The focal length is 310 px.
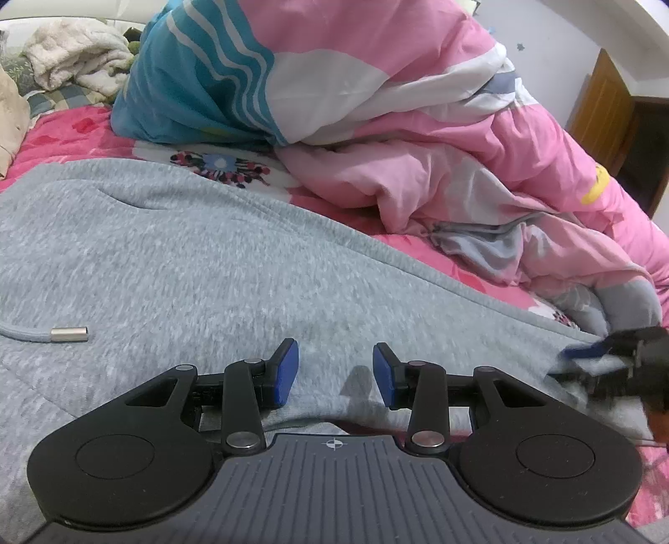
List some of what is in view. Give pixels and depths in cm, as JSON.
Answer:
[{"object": "flat grey fleece garment", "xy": [251, 260], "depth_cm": 20.9}]

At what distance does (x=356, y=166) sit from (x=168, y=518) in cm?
33.4

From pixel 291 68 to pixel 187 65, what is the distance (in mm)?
111

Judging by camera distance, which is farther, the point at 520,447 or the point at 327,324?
the point at 327,324

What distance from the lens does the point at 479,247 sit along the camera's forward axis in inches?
15.42

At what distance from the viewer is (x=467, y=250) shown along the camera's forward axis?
0.390 meters

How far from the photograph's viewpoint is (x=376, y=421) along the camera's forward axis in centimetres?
13.6

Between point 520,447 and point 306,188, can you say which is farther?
point 306,188

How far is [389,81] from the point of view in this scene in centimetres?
27.3

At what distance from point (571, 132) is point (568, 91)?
0.444 m

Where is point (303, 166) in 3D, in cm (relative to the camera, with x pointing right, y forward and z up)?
(-4.1, 37.3, 13.4)

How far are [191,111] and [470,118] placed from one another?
32.5 cm

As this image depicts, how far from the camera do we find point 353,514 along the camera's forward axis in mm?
43

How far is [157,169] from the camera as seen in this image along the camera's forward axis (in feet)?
0.799

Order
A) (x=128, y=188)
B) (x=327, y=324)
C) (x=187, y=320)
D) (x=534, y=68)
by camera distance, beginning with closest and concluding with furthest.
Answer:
1. (x=187, y=320)
2. (x=327, y=324)
3. (x=128, y=188)
4. (x=534, y=68)

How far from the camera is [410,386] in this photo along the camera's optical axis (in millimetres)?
99

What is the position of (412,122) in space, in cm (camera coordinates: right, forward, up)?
(8.2, 30.6, 16.5)

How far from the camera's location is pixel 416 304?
0.770 feet
